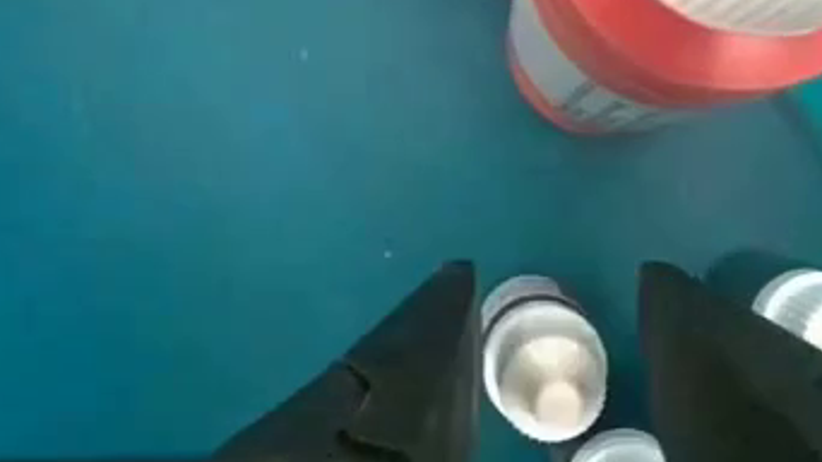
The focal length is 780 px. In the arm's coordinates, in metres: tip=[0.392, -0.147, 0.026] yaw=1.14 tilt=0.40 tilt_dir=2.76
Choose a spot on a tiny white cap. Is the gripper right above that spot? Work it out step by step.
Tiny white cap: pixel (546, 366)
Where the gripper would land: (545, 266)
Gap right in the image ≈ -0.002 m
Gap up in the image ≈ -0.011 m
Image right, in the arm's axes = (cos(yaw), sin(yaw)) = (cos(1.14), sin(1.14)) = (0.418, 0.909)
Image up, in the arm's axes = (-sin(yaw), cos(yaw)) = (-0.909, 0.418)
Move = gap right × image right + gap up × image up = -0.002 × (0.418, 0.909) + (-0.011) × (-0.909, 0.418) = (0.009, -0.006) m
Goal = tip + move = (0.392, -0.147) + (0.009, -0.006) = (0.401, -0.153) m
Length of the move = √(0.009² + (-0.006)²) = 0.011 m
Lined up (within 0.02 m)? 0.011 < 0.02, so yes
